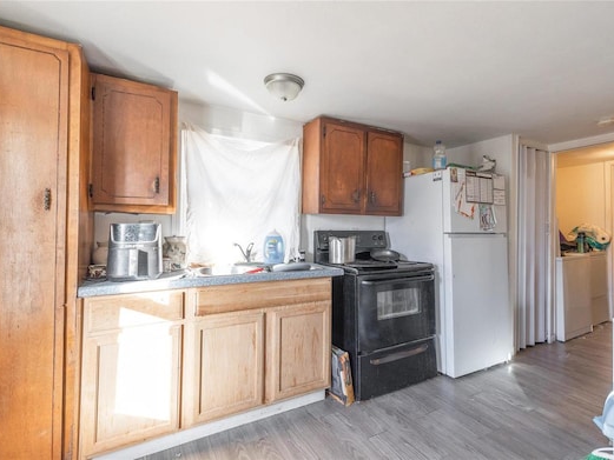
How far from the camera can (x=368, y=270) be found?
7.75 ft

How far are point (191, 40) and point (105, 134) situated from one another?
748 mm

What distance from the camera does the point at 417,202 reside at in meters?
2.85

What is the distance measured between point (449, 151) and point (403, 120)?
48.5 inches

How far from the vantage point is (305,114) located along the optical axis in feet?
8.43

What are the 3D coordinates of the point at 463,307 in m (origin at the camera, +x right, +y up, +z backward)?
(1.30, -0.64, -2.57)

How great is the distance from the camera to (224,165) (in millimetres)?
2430

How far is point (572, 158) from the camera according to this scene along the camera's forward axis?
387cm

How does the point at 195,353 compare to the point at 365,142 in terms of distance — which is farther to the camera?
the point at 365,142

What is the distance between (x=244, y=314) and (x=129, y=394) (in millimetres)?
679

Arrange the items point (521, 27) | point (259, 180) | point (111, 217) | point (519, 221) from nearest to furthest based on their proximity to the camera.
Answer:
point (521, 27) < point (111, 217) < point (259, 180) < point (519, 221)

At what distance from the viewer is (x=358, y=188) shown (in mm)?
2755

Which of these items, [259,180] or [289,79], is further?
[259,180]

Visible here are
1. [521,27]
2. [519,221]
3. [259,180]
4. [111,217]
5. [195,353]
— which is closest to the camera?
[521,27]

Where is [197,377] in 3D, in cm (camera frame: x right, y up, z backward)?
(-60, -82, -181)

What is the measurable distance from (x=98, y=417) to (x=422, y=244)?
2.49 metres

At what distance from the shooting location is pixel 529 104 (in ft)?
7.38

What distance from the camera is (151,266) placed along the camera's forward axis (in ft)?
5.93

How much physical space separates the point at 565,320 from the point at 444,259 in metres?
1.94

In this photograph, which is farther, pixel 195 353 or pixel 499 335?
pixel 499 335

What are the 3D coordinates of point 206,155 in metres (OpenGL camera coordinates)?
(-0.72, 0.54, -2.38)

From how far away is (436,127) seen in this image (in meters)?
2.82

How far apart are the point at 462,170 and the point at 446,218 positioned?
44cm
